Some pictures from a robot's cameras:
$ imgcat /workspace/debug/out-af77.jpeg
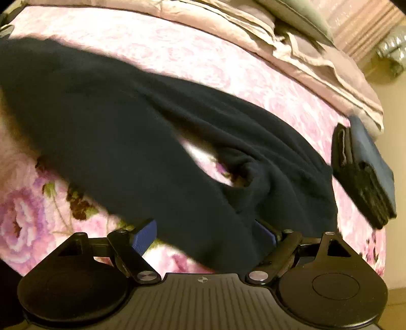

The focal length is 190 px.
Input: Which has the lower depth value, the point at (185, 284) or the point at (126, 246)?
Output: the point at (185, 284)
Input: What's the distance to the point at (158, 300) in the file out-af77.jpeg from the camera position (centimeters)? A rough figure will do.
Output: 4 cm
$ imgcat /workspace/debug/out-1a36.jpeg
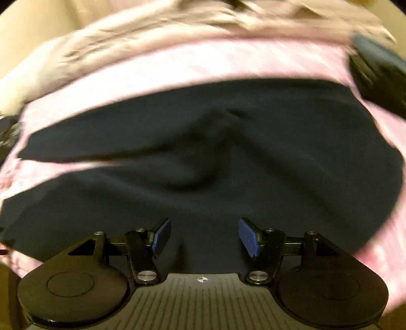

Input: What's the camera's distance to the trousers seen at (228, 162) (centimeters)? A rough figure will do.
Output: 28 cm
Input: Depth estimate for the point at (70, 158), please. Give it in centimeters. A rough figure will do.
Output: 38 cm
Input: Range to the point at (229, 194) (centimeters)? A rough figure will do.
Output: 26 cm
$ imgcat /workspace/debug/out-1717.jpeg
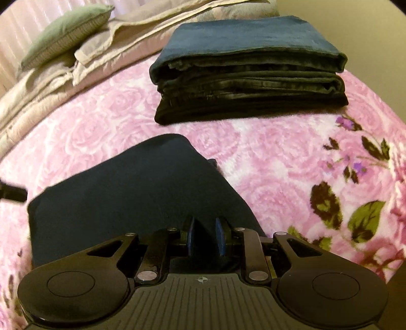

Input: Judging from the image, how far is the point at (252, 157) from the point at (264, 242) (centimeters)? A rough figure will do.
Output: 16 cm
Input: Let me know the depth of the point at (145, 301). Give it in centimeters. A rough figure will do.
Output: 4 cm
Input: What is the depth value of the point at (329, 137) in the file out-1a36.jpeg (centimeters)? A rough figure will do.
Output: 25 cm
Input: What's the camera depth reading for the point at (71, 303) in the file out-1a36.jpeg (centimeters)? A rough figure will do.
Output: 4 cm
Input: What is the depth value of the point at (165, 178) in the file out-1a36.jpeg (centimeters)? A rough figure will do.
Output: 29 cm
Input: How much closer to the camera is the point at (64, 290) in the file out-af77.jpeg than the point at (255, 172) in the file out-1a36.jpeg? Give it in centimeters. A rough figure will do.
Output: 22 cm
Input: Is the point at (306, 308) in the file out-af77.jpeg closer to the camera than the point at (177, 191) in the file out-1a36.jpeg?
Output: yes
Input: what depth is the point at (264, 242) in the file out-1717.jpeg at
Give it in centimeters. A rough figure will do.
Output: 8 cm
